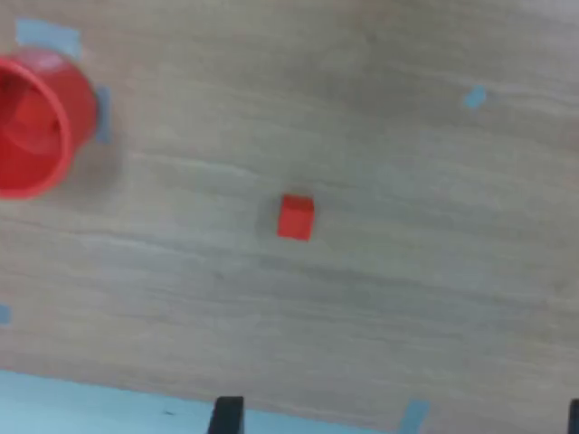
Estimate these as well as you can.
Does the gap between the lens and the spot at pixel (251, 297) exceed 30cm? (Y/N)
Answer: Y
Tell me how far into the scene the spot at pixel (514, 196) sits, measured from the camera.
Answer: 43.3cm
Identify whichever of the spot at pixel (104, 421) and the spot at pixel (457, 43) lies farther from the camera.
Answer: The spot at pixel (104, 421)
